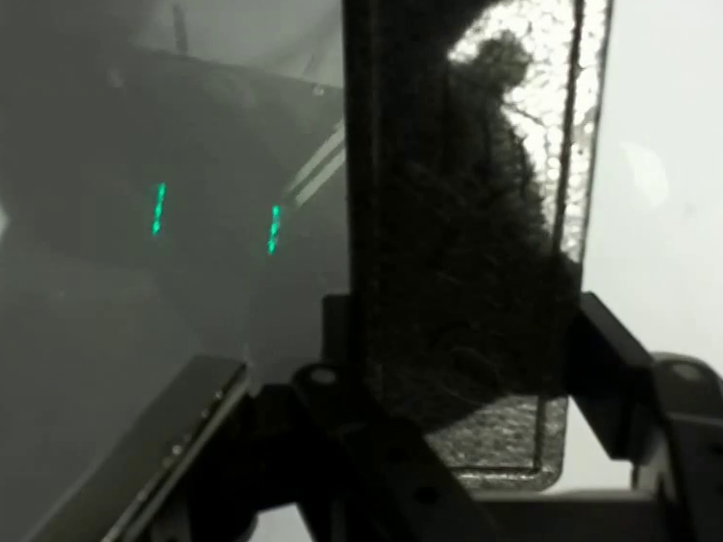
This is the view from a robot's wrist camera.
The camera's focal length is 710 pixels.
In this picture, how far from the camera is the black rectangular eraser at x=467, y=208 (m)? Tell me briefly.
Estimated at 0.142 m.
How far is it from the point at x=93, y=511 over to the black rectangular eraser at x=467, y=208 (m)? Tell me briefly.
Straight line: 0.088 m.
Say the depth of the point at x=93, y=511. (Unit: m) Answer in a sentence.
It's about 0.089 m away.
What's the depth of the point at x=404, y=40 in this frame (m)? Tell me briefly.
Roughly 0.130 m from the viewpoint.
What depth does the camera see the point at x=344, y=319 at (m)? Tell me briefly.
About 0.146 m from the camera.
How far into the scene is the point at x=466, y=38, counting from the camera (m)? Tell me briefly.
0.130 m.
